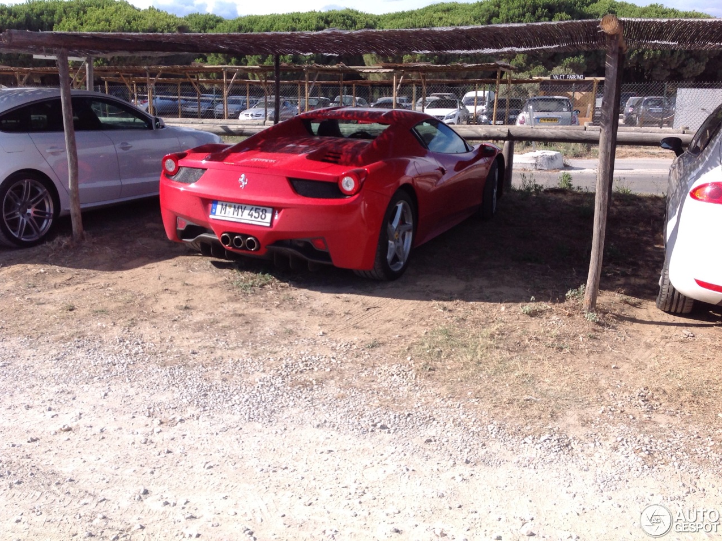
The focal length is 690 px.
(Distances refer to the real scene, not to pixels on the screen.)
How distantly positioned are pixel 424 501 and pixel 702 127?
4.98 m

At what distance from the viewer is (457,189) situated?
6.74 m

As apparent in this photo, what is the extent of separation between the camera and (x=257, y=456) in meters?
3.24

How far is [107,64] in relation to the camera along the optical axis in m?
38.4

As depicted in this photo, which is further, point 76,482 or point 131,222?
point 131,222

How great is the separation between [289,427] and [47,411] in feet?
4.23

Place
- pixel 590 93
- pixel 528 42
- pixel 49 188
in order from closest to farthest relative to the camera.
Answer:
pixel 528 42
pixel 49 188
pixel 590 93

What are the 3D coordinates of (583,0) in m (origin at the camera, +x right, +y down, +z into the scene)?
(14.11, -17.15, 43.63)

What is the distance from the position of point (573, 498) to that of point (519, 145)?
18866 millimetres

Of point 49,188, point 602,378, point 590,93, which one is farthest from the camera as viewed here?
point 590,93

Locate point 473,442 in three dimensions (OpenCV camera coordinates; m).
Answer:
(0.55, 0.84, 3.38)

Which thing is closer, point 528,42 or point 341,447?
point 341,447

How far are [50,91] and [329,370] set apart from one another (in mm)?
4942

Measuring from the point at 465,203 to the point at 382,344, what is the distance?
116 inches

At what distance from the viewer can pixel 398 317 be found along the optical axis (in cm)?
503

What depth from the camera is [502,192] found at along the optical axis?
28.4 feet

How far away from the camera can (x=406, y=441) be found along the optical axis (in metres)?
3.39

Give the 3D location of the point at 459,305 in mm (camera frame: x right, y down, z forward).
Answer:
(754, 271, 5266)

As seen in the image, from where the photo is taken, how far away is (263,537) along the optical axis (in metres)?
2.66

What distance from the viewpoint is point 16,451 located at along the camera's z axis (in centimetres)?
324

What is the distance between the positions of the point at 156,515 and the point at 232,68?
18130mm

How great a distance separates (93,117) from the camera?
297 inches

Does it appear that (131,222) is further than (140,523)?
Yes
